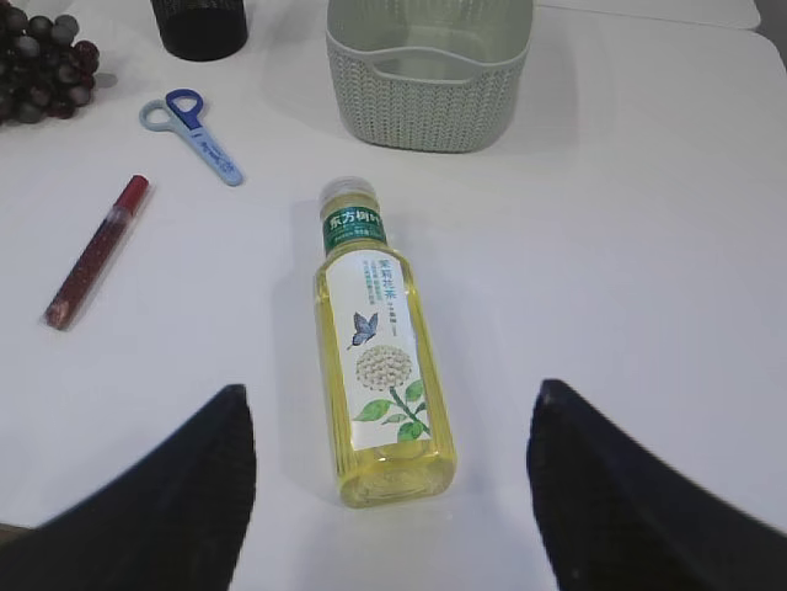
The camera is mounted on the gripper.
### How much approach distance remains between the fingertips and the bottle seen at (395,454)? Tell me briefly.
Around 11.6 cm forward.

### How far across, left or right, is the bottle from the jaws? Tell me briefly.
Maybe 0.4 cm right.

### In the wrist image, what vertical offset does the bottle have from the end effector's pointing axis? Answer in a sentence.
Nudge it 11.6 cm down.

